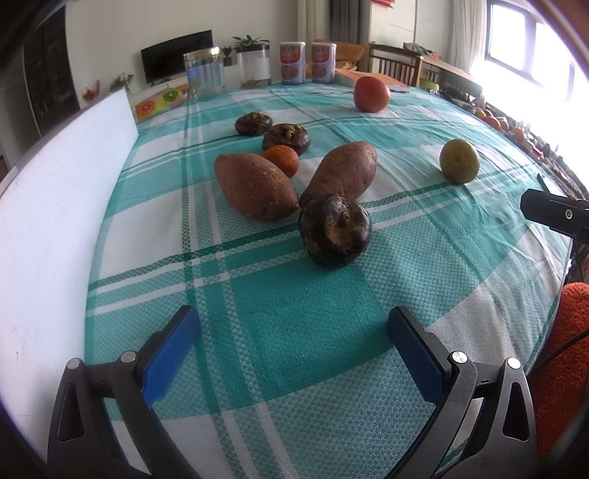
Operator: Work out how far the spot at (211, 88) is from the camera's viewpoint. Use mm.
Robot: Depth: 416 mm.
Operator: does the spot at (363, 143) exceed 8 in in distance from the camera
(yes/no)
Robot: no
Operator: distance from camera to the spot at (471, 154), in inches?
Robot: Its depth is about 6.4 in.
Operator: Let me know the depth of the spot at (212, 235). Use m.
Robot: I'd say 0.149 m.
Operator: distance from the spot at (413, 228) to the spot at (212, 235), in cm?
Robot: roughly 14.2 cm
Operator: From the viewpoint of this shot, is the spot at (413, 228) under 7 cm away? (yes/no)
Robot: no
